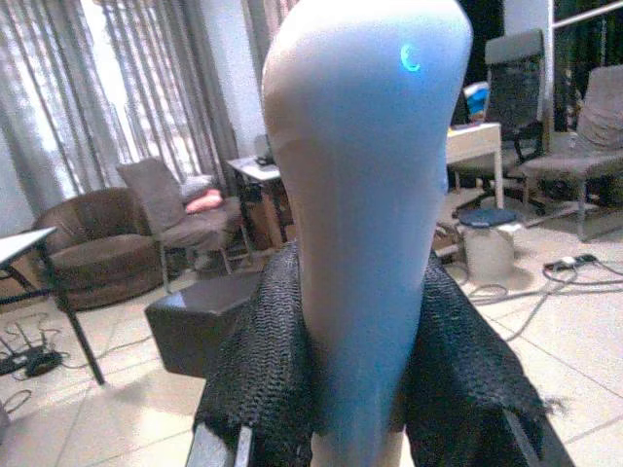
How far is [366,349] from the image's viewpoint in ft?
0.20

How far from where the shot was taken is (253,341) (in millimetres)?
66

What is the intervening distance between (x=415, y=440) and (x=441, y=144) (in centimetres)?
5.0

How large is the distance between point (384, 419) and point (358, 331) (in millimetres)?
19

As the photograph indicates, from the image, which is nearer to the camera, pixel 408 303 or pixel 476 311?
pixel 408 303

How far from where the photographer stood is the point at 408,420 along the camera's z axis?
70mm

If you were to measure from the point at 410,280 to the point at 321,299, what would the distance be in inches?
0.55

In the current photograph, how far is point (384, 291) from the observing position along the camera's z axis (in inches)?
2.26

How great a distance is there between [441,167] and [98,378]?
1.74 m

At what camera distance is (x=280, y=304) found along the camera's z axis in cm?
6.9

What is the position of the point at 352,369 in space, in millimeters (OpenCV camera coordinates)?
(6, 22, 64)

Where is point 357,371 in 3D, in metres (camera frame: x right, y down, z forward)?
(0.007, 0.022, 0.063)

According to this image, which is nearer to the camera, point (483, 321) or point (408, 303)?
point (408, 303)

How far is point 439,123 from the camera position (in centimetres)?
6.1

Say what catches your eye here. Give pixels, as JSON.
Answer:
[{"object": "curtains", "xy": [135, 89]}]

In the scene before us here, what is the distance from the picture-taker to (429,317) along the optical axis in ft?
0.22

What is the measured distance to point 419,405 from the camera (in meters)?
0.07
